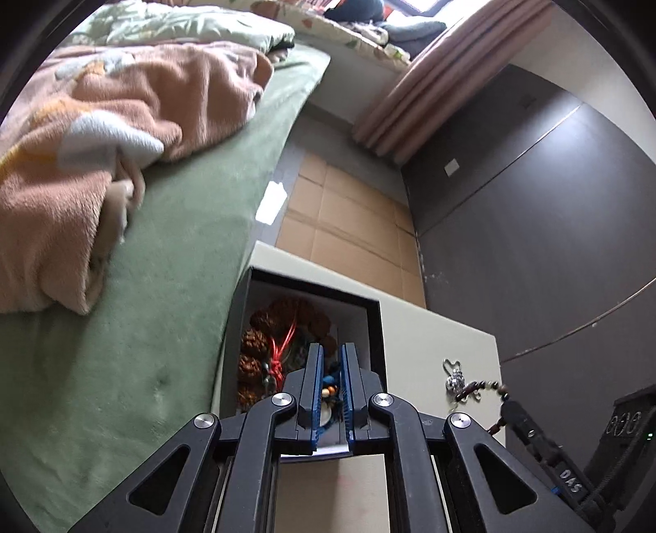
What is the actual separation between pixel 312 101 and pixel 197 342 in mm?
1637

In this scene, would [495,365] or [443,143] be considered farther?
[443,143]

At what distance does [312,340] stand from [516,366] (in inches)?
29.36

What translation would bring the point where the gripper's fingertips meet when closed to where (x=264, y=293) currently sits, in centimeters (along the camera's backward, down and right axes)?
(-3.2, -2.9, -4.3)

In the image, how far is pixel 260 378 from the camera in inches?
5.54

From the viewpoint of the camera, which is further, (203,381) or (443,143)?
(443,143)

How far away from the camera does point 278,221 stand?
0.856m

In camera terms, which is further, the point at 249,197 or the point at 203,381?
the point at 249,197

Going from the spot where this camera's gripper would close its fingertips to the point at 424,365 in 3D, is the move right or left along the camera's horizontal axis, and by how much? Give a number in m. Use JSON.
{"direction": "right", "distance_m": 0.112}

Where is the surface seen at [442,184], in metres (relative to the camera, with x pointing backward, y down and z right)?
(-1.182, -0.541, 0.600)

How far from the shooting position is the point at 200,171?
23.0cm

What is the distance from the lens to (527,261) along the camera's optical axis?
25.93 inches

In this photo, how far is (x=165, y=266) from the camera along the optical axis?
173 millimetres

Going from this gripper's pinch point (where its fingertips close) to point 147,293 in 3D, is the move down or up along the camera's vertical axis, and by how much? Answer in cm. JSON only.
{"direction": "up", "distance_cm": 2.8}

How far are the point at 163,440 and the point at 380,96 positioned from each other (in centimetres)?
165.9

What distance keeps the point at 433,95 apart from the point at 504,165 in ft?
1.972

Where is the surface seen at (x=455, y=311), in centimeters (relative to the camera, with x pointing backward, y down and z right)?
(-89.9, 10.4, 48.9)

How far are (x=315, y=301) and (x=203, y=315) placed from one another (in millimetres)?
89

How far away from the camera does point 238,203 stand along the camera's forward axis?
243 millimetres

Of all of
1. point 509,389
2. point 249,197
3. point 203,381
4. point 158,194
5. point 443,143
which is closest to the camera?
point 203,381

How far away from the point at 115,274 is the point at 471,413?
0.436 meters

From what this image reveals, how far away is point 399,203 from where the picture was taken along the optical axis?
136.2cm

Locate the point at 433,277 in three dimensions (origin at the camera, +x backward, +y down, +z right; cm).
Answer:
(-107.1, -3.4, 46.3)

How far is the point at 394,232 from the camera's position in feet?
3.898

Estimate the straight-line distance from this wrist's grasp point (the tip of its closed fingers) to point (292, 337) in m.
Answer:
0.041

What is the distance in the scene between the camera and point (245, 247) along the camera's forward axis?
232mm

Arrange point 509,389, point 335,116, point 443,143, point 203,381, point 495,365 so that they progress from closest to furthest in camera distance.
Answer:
1. point 203,381
2. point 495,365
3. point 509,389
4. point 443,143
5. point 335,116
